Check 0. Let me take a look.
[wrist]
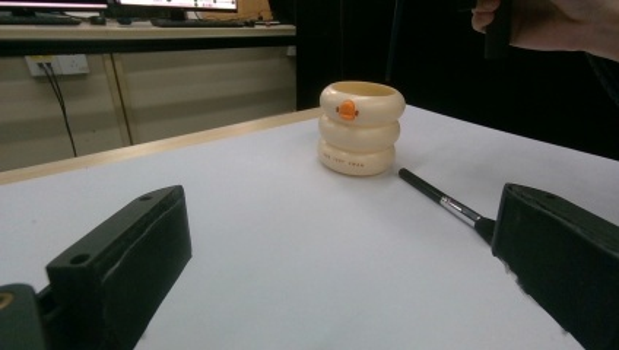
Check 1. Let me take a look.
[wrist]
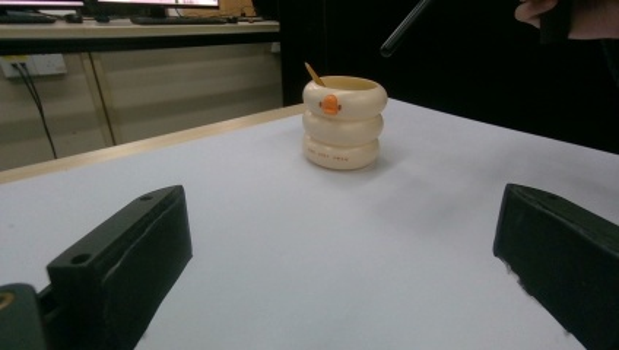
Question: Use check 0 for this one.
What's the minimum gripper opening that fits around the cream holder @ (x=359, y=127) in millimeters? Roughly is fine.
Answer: Around 96 mm

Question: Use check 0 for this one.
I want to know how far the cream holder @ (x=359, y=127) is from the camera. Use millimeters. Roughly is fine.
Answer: Around 360 mm

